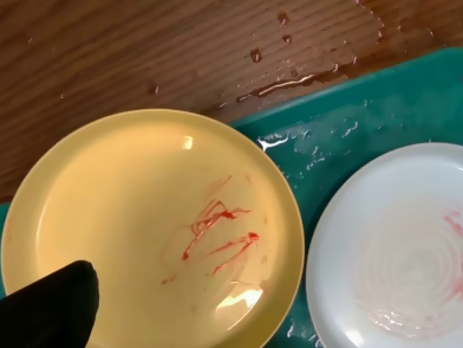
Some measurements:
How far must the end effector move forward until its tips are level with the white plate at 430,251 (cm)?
15.6 centimeters.

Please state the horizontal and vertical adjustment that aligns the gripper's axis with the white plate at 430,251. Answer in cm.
Right 11.2 centimeters / down 12.7 centimeters.

